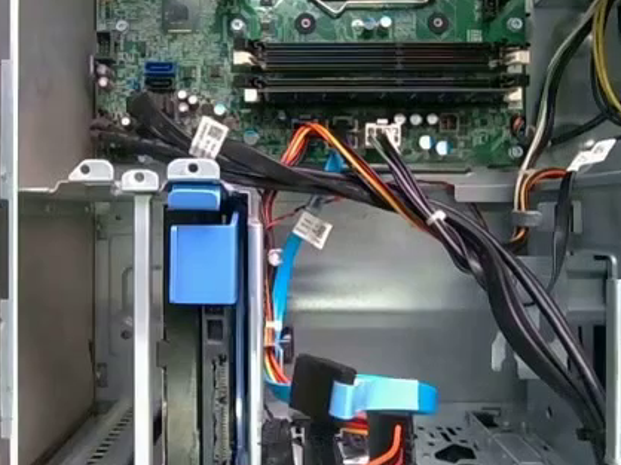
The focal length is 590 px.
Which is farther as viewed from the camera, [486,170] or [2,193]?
[486,170]

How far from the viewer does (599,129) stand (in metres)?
0.351

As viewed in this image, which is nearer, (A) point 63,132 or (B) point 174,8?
(A) point 63,132

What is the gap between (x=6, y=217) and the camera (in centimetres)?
17.8

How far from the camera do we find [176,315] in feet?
0.644

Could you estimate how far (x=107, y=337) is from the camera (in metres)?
0.342

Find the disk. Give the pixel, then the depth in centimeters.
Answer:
(201,260), 19.3 centimeters

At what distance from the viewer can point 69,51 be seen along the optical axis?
11.02 inches

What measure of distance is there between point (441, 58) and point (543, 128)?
0.068m

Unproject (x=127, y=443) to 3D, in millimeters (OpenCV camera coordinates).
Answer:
(-84, 96, 263)

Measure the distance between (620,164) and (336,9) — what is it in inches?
6.63

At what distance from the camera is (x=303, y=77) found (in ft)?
1.072

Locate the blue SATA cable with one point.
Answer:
(389,397)

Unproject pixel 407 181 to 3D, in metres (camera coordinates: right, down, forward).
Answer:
(0.046, -0.024, 0.285)

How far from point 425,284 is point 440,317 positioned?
0.021 meters

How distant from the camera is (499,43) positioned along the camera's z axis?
32.7cm

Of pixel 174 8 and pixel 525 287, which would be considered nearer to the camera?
pixel 525 287

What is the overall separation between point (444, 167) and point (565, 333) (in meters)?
0.130

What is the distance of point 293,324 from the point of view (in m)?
0.353
